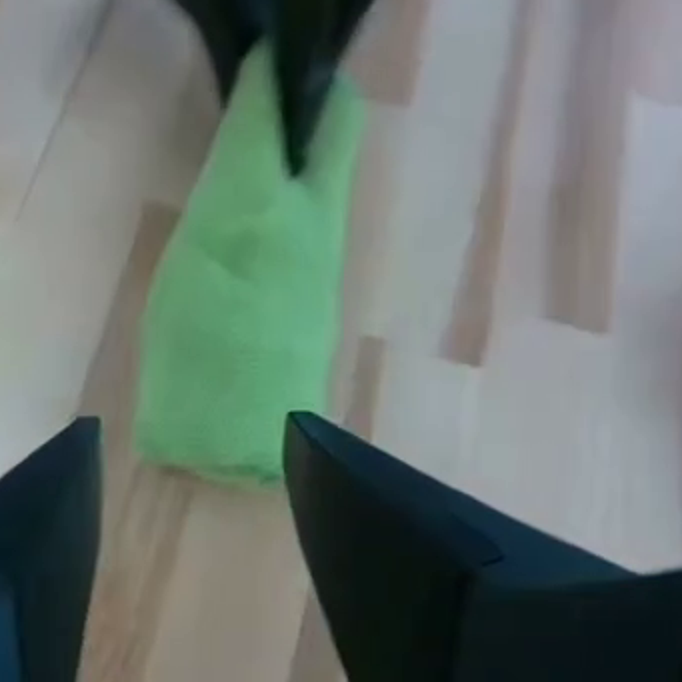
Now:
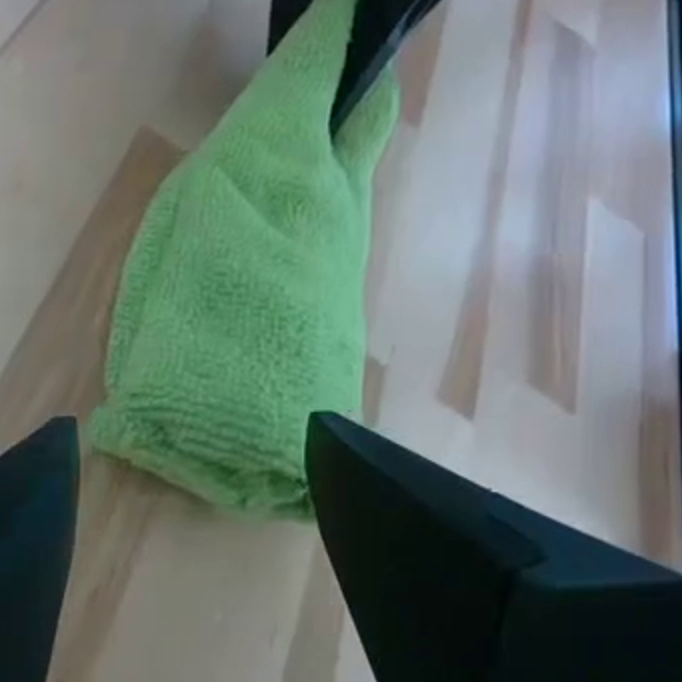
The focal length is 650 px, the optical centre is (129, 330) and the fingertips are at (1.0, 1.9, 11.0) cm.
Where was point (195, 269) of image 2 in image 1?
[171, 324]
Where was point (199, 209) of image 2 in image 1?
[171, 276]
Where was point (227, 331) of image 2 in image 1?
[196, 366]
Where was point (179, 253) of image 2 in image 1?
[163, 322]
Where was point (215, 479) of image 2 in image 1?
[217, 471]
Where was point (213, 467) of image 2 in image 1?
[208, 466]
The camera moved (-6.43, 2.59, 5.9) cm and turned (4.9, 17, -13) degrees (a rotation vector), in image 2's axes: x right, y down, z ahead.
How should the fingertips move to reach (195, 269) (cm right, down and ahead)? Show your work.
In image 1: (171, 324)
Lens distortion: small
Without the rotation = (171, 324) rotated by (-4.9, -17, 13) degrees = (-29, 368)
Disparity in x = -29 − 195 = -224 px
Pixels from centre = -29 − 129 = -158 px
Depth = (focal length × move right − pixels from centre × move ahead) ÷ disparity = (650 × (-6.43) − (-158) × 5.9) ÷ (-224) = (-4179.5 − (-932.2)) ÷ (-224) = -3247.3 ÷ (-224) = 14.5 cm
Right of the camera = (x − centre x) × depth ÷ focal length = (195 − 129) × 14.5 ÷ 650 = 1.5 cm
Down from the camera = (y − centre y) × depth ÷ focal length = (269 − 330) × 14.5 ÷ 650 = -1.4 cm
Offset = (right, down, depth) − fingertips = (1.5, -1.4, 14.5) − (1.0, 1.9, 11.0) = (0.5, -3.3, 3.5) cm
Is that point where the fingertips would close? no
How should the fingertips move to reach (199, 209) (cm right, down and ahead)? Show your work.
In image 1: (171, 276)
Lens distortion: small
Without the rotation = (171, 276) rotated by (-4.9, -17, 13) degrees = (-18, 320)
Disparity in x = -18 − 199 = -217 px
Pixels from centre = -18 − 129 = -147 px
Depth = (focal length × move right − pixels from centre × move ahead) ÷ disparity = (650 × (-6.43) − (-147) × 5.9) ÷ (-217) = (-4179.5 − (-867.3)) ÷ (-217) = -3312.2 ÷ (-217) = 15.3 cm
Right of the camera = (x − centre x) × depth ÷ focal length = (199 − 129) × 15.3 ÷ 650 = 1.6 cm
Down from the camera = (y − centre y) × depth ÷ focal length = (209 − 330) × 15.3 ÷ 650 = -2.8 cm
Offset = (right, down, depth) − fingertips = (1.6, -2.8, 15.3) − (1.0, 1.9, 11.0) = (0.6, -4.7, 4.3) cm
Is that point where the fingertips would close? no
